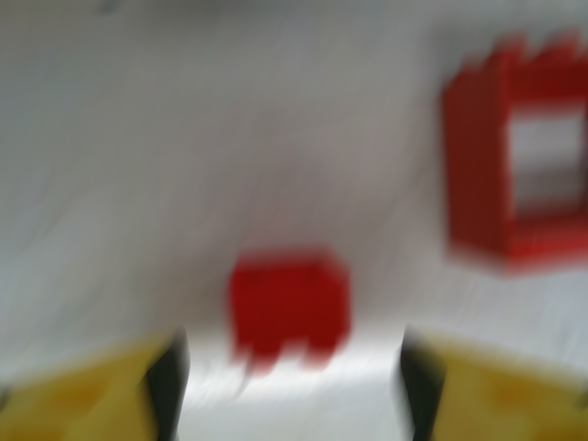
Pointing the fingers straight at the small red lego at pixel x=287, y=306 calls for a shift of 0.001 meters left and 0.012 meters up.
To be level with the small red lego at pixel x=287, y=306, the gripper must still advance 0.006 meters.
